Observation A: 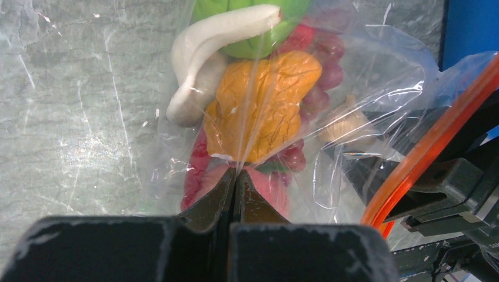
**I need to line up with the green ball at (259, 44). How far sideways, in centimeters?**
Right by 1.1 cm

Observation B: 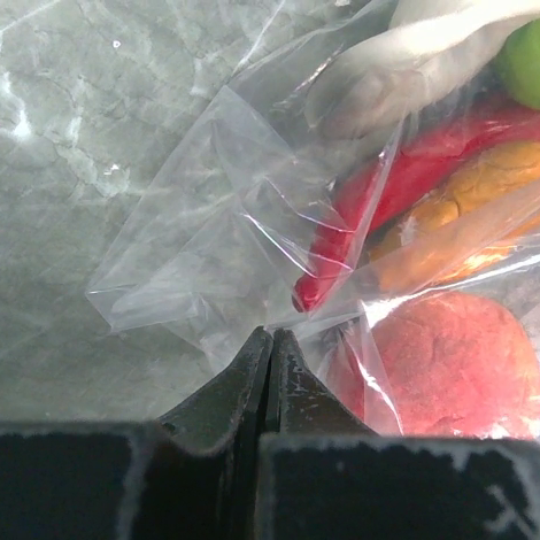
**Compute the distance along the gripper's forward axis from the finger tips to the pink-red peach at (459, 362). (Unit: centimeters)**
About 0.7 cm

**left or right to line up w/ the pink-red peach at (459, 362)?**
Right

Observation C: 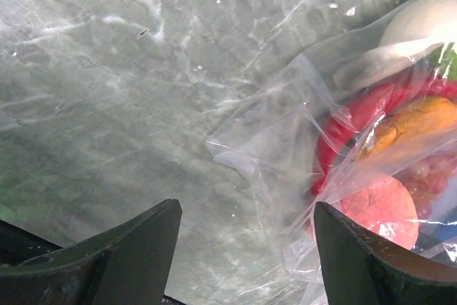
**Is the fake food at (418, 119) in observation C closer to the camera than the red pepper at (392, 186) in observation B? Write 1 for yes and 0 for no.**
0

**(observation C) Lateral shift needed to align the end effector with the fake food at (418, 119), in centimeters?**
Right by 10.9 cm

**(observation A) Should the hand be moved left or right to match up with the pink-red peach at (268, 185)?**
Right

